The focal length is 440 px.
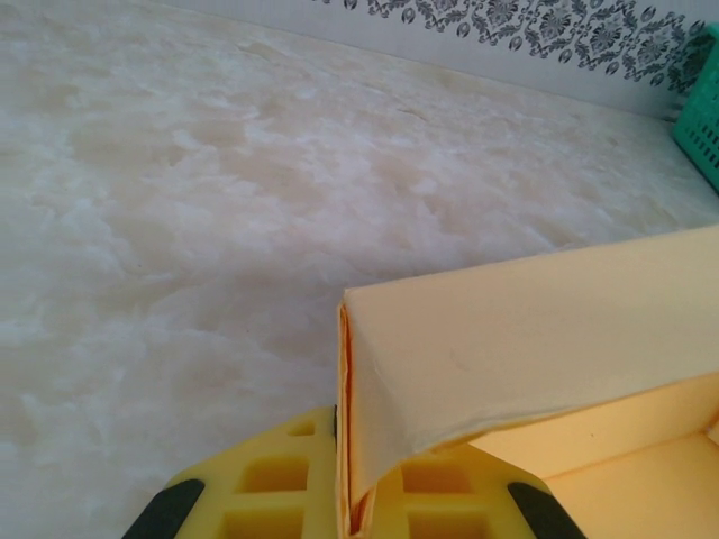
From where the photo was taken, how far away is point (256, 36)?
0.43m

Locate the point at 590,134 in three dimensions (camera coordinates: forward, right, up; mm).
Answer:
(459, 250, 146)

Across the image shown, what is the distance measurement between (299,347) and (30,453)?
0.374 ft

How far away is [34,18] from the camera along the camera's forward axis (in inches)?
14.11

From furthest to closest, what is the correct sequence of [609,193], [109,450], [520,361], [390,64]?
[390,64] → [609,193] → [109,450] → [520,361]

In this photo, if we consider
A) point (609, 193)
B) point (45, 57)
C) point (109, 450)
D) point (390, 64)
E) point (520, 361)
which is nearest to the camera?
point (520, 361)

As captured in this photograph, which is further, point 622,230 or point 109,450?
point 622,230

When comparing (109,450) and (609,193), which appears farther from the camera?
(609,193)

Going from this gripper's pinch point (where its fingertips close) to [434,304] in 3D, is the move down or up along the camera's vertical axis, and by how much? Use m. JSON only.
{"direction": "up", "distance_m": 0.029}

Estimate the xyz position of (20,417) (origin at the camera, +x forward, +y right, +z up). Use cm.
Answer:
(17.1, -13.0, -5.6)

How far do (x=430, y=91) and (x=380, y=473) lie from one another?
433 millimetres

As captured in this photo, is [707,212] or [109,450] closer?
[109,450]

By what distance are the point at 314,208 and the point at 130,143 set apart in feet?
0.42

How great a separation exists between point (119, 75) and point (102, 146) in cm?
9.0

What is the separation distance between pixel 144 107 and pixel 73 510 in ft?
0.87

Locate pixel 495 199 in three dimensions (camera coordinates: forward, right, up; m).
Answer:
(0.341, 0.111, 0.057)

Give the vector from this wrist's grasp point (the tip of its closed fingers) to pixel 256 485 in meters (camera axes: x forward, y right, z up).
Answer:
(-0.024, -0.016, 0.001)

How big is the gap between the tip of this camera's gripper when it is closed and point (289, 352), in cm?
12.7

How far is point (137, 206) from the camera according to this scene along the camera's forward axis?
25.5 cm

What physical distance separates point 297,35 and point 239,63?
9.7 centimetres

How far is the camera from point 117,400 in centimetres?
18.4

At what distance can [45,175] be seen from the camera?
25.3 centimetres

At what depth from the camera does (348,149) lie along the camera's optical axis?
0.34 metres

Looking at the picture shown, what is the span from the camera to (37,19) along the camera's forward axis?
1.176 feet

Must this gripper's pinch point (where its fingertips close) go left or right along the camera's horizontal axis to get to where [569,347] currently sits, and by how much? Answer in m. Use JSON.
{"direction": "right", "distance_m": 0.034}

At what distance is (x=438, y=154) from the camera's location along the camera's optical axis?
0.36 metres

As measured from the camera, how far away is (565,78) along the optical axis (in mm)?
493
